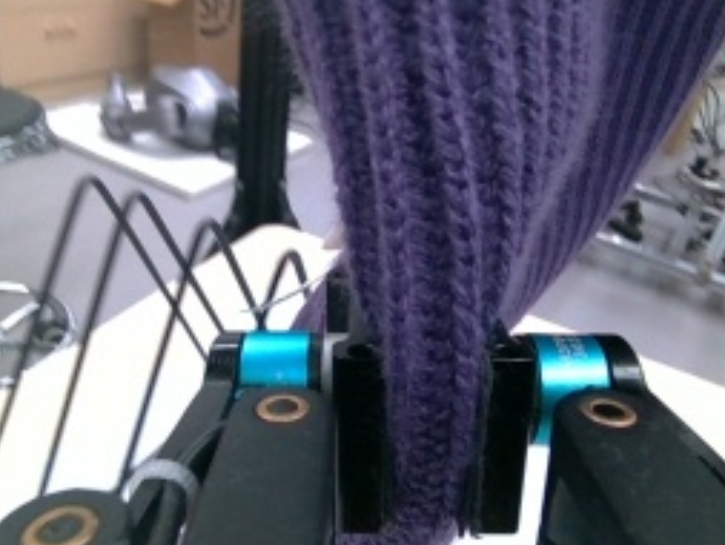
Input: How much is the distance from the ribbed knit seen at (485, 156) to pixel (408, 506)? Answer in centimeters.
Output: 5.1 centimetres
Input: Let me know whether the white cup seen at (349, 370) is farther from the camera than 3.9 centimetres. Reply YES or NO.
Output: I can't find the white cup in this picture.
